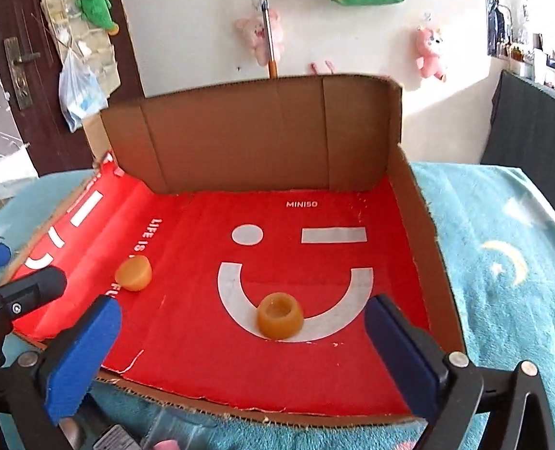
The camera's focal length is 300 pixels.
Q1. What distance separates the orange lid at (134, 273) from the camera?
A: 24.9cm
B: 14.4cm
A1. A

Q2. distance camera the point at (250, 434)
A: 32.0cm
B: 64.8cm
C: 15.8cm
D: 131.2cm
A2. C

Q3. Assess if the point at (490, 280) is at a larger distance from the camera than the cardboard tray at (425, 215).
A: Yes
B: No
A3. A

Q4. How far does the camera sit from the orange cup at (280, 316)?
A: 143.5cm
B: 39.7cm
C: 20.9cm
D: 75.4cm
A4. C

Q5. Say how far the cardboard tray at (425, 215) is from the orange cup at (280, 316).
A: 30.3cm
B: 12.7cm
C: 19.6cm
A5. B

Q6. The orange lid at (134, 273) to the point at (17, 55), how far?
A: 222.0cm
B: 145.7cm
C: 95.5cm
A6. C

